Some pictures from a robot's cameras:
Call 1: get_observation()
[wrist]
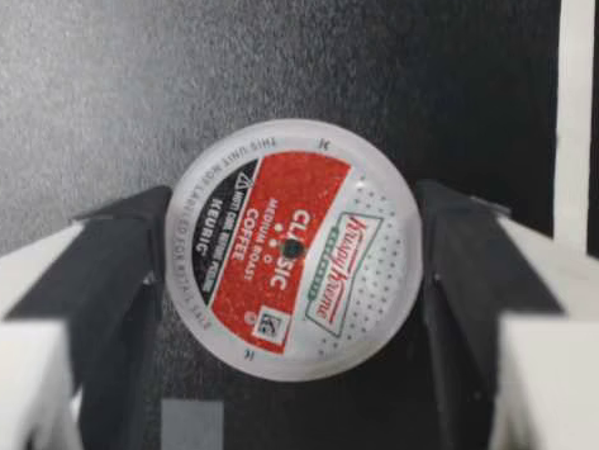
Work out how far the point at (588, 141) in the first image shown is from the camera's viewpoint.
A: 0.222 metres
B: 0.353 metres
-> A
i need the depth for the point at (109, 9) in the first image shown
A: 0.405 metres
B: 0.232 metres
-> B
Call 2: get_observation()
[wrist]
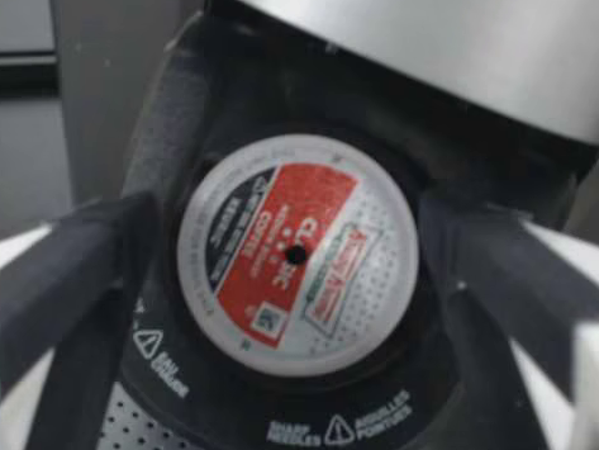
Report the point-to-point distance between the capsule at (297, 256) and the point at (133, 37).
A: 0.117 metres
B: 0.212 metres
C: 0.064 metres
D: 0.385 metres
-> A
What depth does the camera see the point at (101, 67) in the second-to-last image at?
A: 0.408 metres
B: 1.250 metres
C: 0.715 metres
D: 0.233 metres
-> D
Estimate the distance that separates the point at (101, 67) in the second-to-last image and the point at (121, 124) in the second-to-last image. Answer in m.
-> 0.018 metres
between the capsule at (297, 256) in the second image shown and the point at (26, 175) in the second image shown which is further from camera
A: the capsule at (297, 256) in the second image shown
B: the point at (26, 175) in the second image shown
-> B
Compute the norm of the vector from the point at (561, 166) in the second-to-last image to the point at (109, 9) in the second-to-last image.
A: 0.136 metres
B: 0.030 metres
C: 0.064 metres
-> A
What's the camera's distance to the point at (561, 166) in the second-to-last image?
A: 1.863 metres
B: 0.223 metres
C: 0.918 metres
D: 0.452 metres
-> B
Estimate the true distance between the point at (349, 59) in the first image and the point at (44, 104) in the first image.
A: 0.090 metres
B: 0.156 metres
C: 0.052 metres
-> A
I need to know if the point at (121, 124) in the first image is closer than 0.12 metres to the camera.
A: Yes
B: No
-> B
